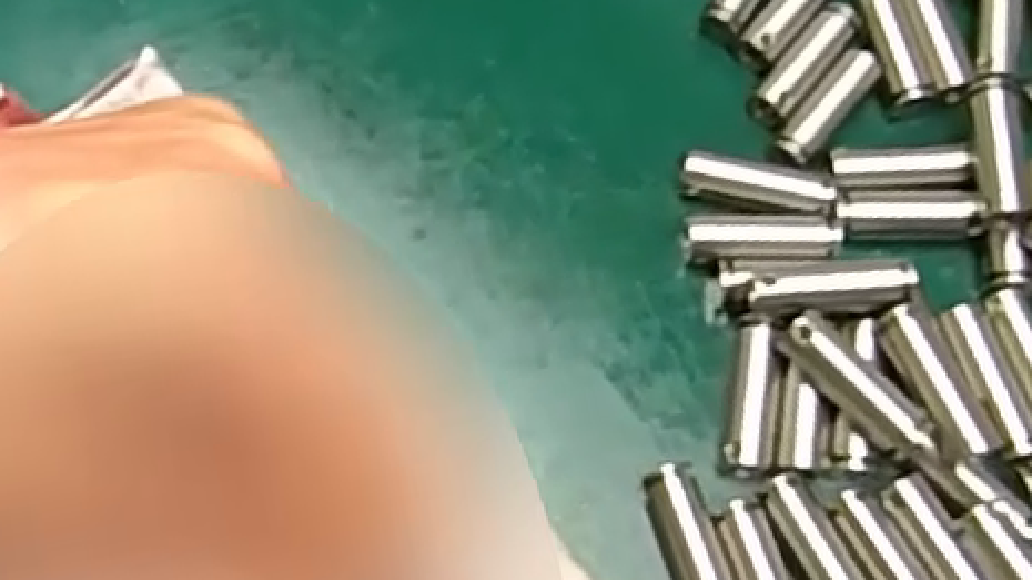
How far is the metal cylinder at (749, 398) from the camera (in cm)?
21.3
